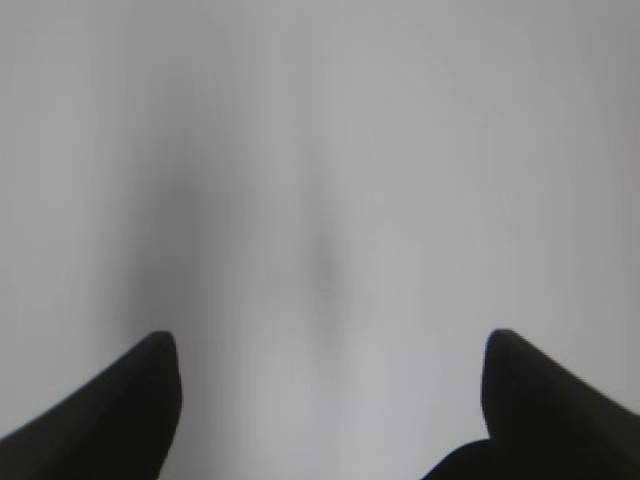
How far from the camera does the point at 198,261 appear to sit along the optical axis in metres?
0.315

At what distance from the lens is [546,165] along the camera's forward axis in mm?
332

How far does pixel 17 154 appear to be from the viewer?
1.054 ft

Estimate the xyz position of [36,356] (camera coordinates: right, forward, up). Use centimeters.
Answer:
(-17.3, 30.4, -8.1)

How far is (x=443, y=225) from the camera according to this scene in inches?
12.76

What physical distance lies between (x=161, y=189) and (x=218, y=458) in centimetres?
17.1

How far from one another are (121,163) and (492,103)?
251 millimetres

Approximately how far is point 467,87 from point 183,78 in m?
0.193

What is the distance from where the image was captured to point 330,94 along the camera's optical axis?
0.334 m

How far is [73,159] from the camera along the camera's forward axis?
32.2 cm

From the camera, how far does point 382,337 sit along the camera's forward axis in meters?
0.312

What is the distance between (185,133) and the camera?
1.072 feet

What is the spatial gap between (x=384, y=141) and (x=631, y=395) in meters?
0.225

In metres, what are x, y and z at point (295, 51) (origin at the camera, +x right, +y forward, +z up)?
(-0.017, 0.337, 0.118)

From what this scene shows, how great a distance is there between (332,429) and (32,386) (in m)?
0.184

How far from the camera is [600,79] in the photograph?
342 mm

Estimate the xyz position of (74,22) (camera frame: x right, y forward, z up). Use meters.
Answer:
(-0.166, 0.336, 0.136)

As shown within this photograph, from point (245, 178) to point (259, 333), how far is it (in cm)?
10.1
